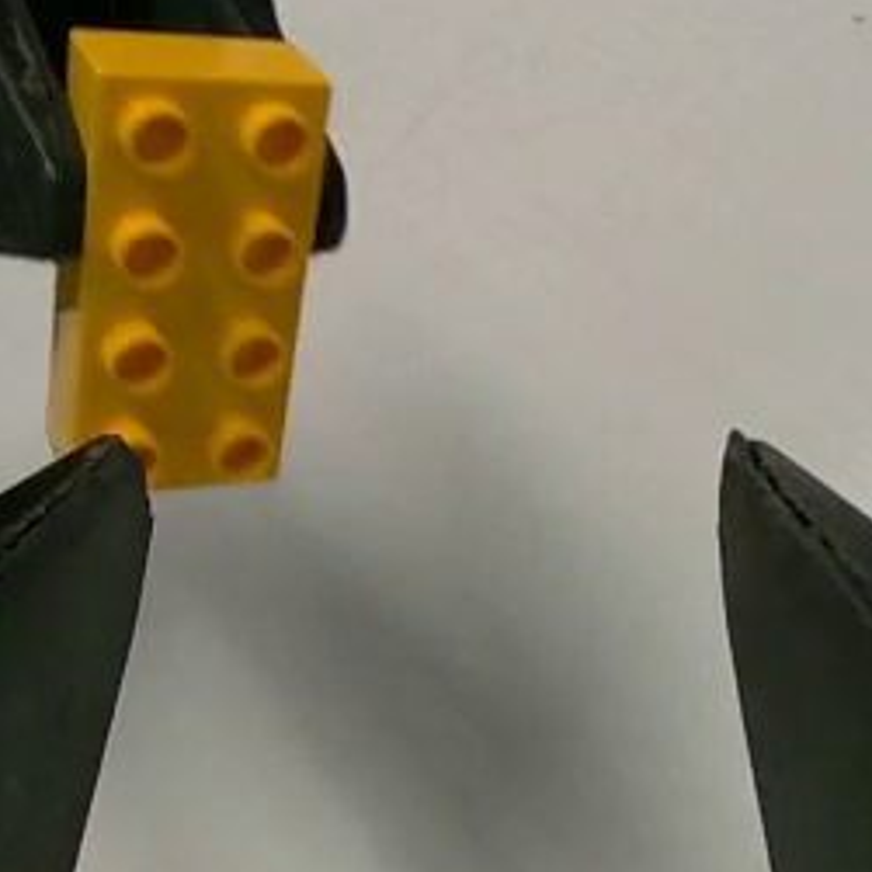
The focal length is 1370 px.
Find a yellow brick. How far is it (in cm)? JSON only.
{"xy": [199, 130], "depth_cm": 17.5}
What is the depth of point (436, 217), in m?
0.574
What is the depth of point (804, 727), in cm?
11.2
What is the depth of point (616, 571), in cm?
45.2
